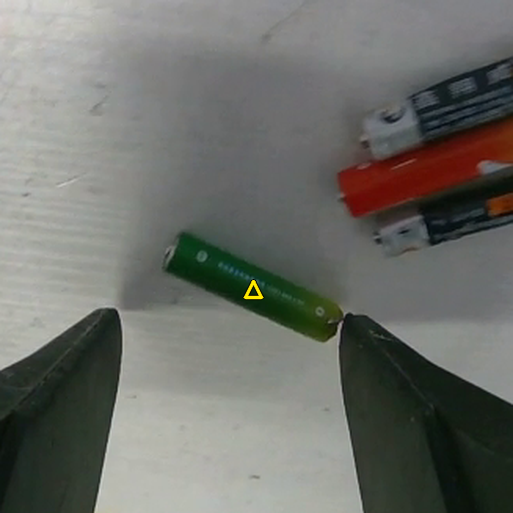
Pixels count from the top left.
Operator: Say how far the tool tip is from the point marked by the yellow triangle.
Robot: 0.5 in
